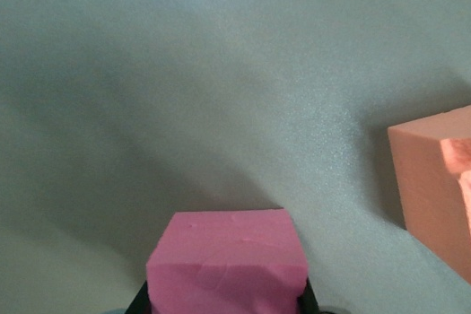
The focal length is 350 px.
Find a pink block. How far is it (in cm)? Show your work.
Location: (228, 270)
Opposite edges: (149, 291), (302, 291)
Size in the image = 302 − 149 = 153 px
Actual size ≈ 5.7 cm
Distance = focal length × actual size / size in the image = 350 × 5.7 / 153 = 13.0 cm
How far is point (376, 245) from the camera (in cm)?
18.9
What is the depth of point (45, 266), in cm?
18.5
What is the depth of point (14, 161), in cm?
17.6
